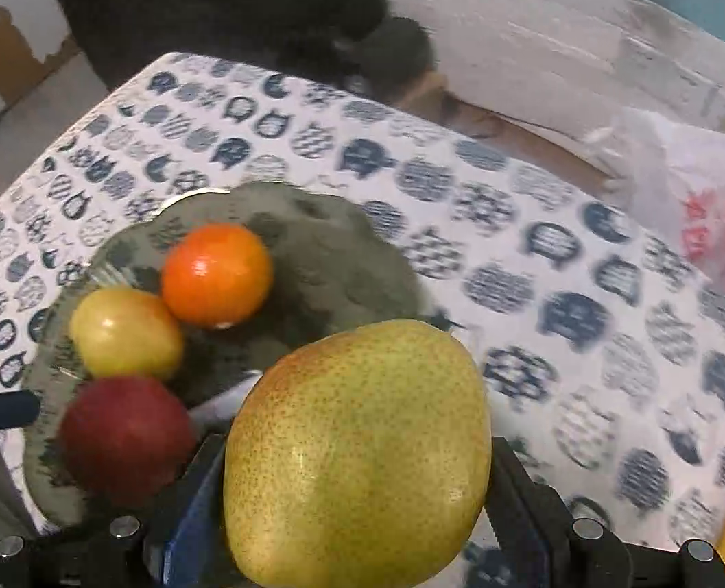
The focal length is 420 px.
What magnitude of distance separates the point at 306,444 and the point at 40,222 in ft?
1.418

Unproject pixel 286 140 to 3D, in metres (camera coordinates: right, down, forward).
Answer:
(-0.065, -0.135, 0.348)

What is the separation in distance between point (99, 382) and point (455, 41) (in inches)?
34.82

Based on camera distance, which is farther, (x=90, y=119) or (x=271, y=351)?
(x=90, y=119)

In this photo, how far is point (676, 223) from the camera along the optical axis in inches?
19.74

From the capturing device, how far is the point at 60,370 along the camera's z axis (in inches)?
9.54

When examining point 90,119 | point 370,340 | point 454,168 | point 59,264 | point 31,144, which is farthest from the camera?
point 31,144

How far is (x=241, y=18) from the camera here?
58.6 centimetres

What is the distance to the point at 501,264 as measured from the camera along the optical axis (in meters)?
0.254

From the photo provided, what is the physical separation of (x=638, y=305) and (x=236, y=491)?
0.237m

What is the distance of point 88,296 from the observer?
0.745 ft

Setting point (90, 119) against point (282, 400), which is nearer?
point (282, 400)

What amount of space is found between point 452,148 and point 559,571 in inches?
11.18

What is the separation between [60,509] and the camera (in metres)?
0.179

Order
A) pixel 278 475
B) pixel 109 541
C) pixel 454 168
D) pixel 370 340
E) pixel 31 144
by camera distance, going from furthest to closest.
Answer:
1. pixel 31 144
2. pixel 454 168
3. pixel 370 340
4. pixel 278 475
5. pixel 109 541

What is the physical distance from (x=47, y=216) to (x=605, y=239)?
0.498 m

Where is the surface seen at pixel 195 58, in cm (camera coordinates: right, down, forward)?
(-20.3, -29.8, 43.9)

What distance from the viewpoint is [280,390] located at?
3.84 inches

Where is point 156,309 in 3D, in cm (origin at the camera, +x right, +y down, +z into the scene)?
(-12.2, 0.7, 22.9)

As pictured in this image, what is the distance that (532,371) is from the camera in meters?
0.204

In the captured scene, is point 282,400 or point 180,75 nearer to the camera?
point 282,400

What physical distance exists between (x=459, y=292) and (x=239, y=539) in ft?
0.651

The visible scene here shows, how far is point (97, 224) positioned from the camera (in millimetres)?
342
